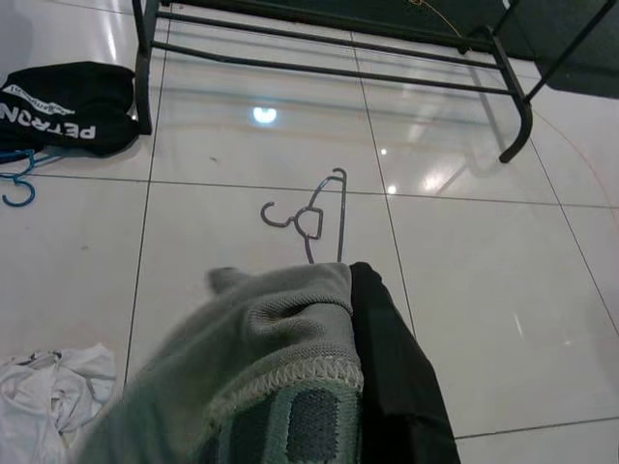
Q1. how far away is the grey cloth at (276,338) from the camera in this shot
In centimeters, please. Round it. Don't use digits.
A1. Eight centimetres

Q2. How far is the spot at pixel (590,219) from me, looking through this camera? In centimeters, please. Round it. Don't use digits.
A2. One hundred ten centimetres

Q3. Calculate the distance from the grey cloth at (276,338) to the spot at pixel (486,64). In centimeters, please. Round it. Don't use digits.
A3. One hundred forty centimetres

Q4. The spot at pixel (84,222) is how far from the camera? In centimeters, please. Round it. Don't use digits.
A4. Seventy-three centimetres

